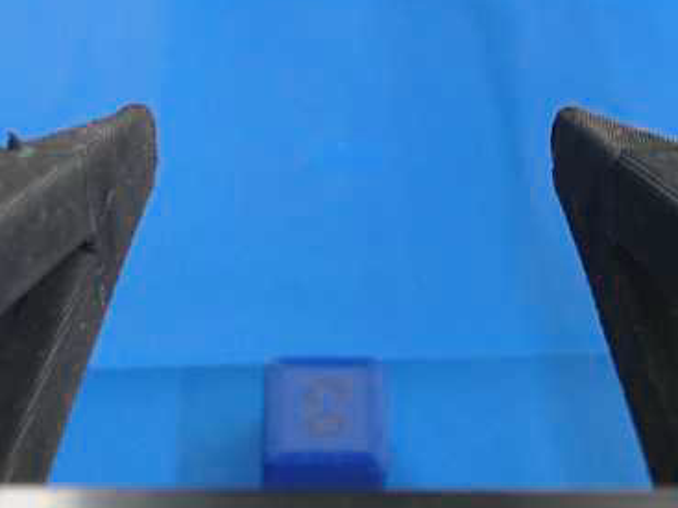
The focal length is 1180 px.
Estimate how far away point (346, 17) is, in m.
0.547
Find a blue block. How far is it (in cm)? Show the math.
Location: (322, 403)
Edges: (265, 423), (385, 423)
Span in the image = 385 − 265 = 120 px
Real span ≈ 3.8 cm
Depth = focal length × real span / span in the image = 1180 × 3.8 / 120 = 37.4 cm
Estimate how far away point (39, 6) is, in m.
0.541
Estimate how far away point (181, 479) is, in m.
0.394
